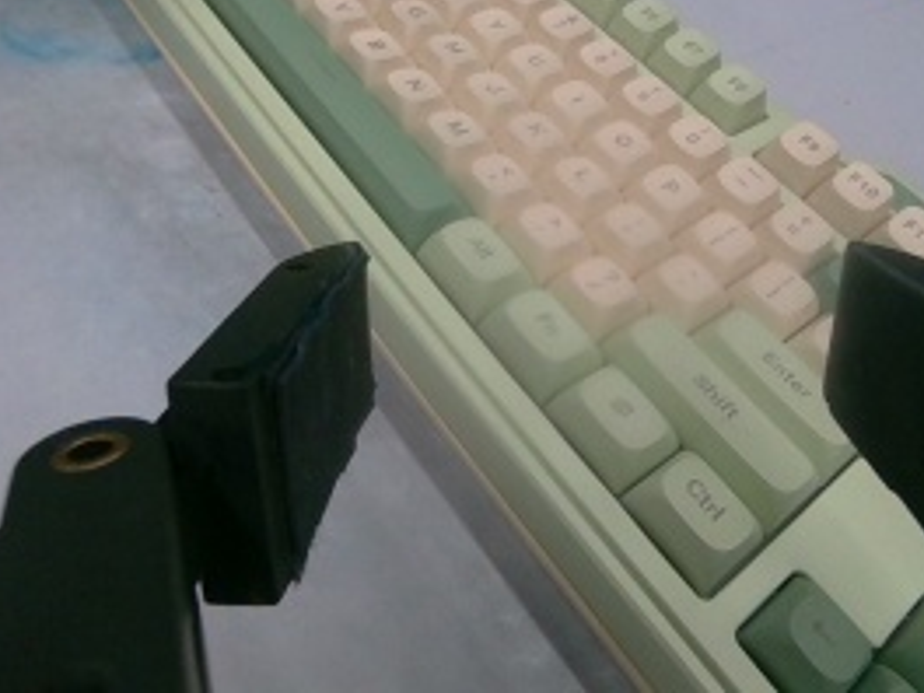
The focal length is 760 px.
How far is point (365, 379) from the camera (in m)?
0.100
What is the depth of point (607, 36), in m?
0.242
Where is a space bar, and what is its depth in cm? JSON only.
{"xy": [414, 201], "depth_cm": 17.4}
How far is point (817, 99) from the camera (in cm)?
30.8
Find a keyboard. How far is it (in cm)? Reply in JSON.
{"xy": [484, 113], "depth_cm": 20.2}
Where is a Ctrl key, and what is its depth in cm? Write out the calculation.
Pixel: (684, 505)
Edge pixels: (657, 473), (733, 564)
Span in pixels = √((733 - 657)² + (564 - 473)²) = 119 px
True span ≈ 2.1 cm
Depth = focal length · true span / span in pixels = 760 · 2.1 / 119 = 13.4 cm
